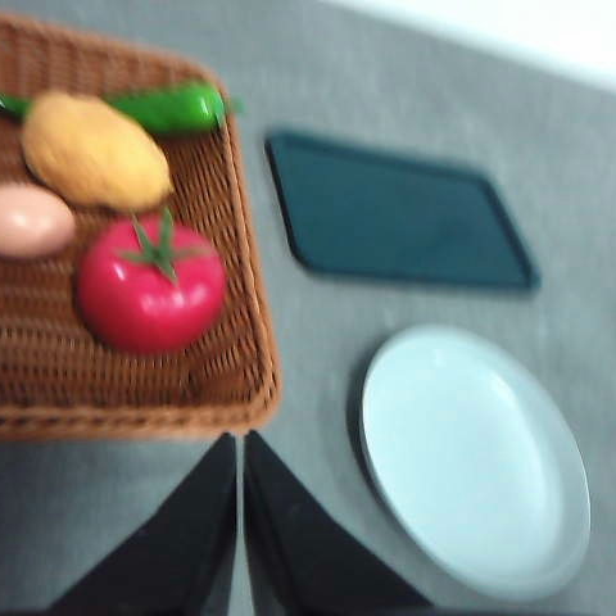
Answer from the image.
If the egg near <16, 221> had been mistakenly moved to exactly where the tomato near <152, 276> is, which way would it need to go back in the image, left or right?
Left.

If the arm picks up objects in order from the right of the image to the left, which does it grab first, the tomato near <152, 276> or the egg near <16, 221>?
The tomato.

